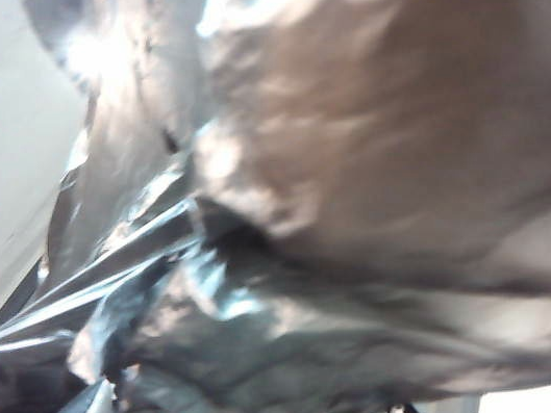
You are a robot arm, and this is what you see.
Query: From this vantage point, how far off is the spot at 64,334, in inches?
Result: 5.0 inches
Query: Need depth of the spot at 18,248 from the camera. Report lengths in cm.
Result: 255.0 centimetres
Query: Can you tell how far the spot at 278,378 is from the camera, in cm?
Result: 9.3 centimetres
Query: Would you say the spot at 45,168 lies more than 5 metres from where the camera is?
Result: no
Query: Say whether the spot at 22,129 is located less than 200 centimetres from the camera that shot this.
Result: no
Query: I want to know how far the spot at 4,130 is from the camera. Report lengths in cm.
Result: 227.3 centimetres
